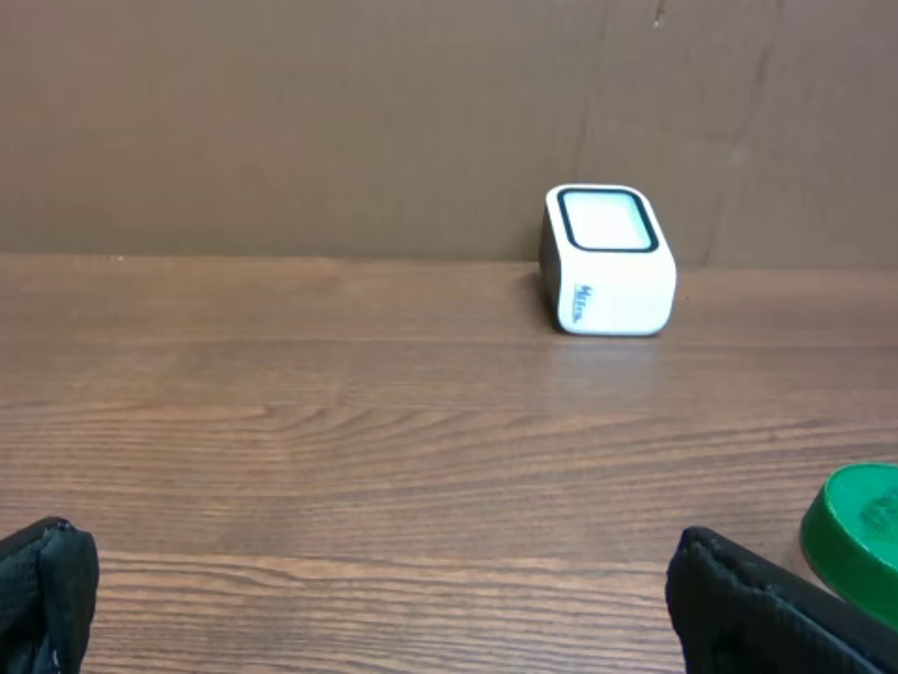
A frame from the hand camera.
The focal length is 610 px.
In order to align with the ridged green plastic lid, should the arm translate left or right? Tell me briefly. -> It's right for the ridged green plastic lid.
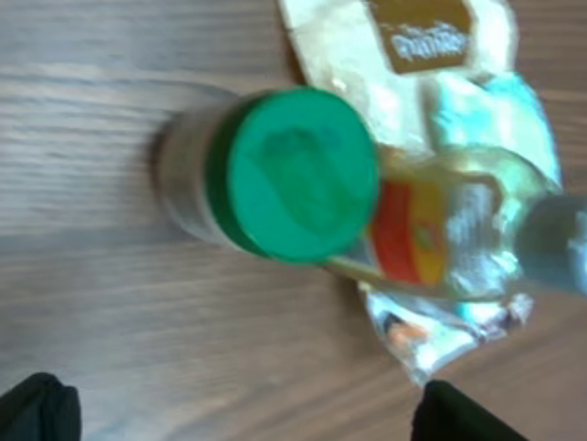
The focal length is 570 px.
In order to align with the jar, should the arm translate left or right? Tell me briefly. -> It's right for the jar.
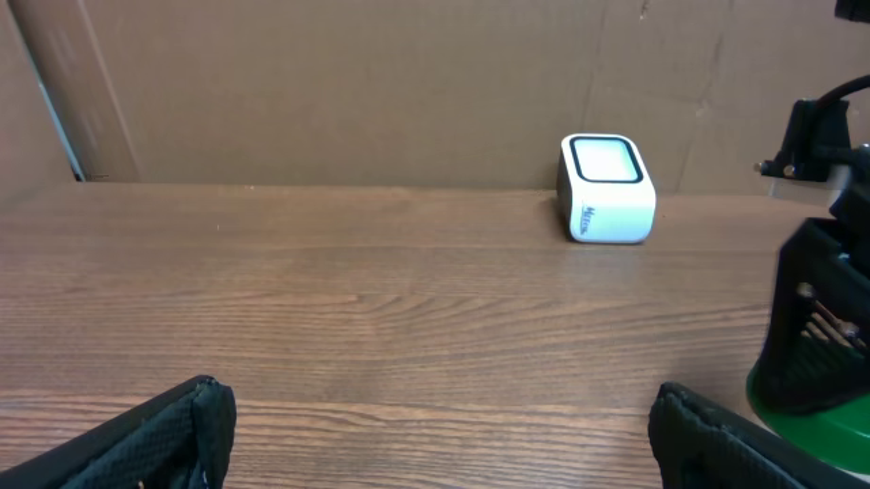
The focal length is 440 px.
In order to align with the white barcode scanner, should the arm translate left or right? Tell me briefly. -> It's right for the white barcode scanner.
